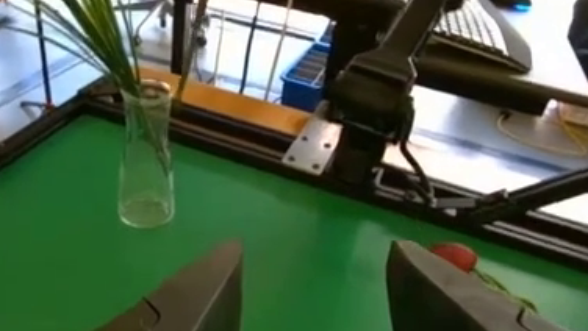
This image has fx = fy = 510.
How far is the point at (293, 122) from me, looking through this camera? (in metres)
The depth is 0.732 m.
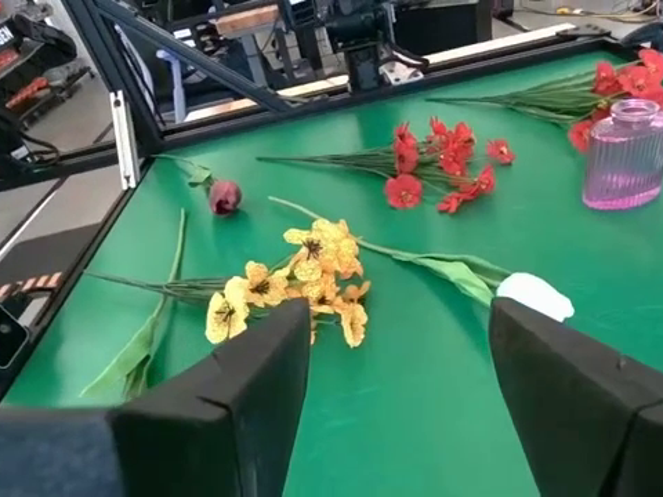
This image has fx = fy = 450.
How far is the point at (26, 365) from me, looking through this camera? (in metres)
The depth is 0.403 m.
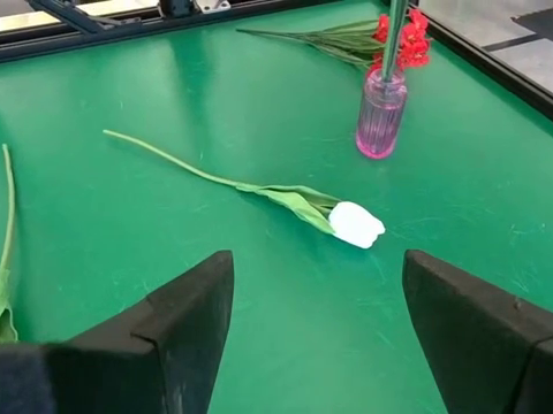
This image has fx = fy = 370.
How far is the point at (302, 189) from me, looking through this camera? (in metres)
The depth is 0.365 m.
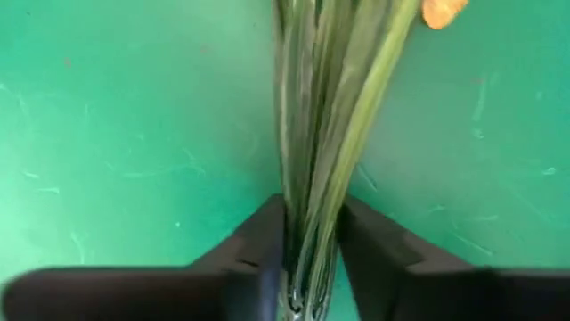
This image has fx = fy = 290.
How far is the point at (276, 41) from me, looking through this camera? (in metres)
The depth is 0.099 m.
